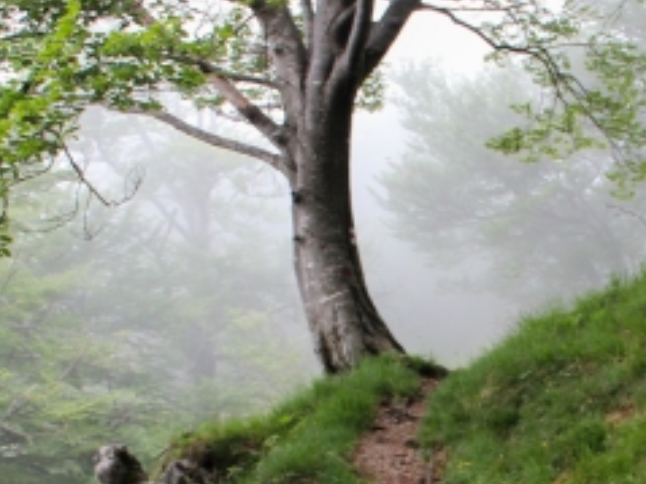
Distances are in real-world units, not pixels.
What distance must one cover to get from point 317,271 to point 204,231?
46.3 metres

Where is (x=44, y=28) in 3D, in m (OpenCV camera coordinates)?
(-1.65, -1.25, 6.18)

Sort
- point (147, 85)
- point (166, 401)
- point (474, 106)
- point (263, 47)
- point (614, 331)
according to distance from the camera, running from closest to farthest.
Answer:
point (147, 85) → point (614, 331) → point (263, 47) → point (166, 401) → point (474, 106)

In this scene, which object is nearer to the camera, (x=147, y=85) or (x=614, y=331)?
(x=147, y=85)

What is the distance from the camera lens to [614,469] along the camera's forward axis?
20.2 feet

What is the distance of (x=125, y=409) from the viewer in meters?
24.6

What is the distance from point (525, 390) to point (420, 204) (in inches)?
1252

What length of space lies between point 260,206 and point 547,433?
6360 centimetres

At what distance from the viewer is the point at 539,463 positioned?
698 centimetres

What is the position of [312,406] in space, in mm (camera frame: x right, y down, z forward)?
(-104, 1695, 9753)

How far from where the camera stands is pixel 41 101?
204 inches

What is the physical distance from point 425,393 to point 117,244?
3578cm

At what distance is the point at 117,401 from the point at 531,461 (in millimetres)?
17655

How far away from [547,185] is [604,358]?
29.9 meters

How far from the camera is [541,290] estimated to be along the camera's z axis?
4040 centimetres

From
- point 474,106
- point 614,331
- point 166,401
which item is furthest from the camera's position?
point 474,106

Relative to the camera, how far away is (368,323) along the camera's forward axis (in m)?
10.8

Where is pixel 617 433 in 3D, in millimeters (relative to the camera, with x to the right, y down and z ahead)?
(2119, 1374, 6610)

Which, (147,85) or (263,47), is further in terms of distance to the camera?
(263,47)

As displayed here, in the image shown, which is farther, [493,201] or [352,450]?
[493,201]

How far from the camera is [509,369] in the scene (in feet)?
28.6

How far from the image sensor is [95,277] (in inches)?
1666

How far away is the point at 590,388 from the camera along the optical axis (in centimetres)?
753
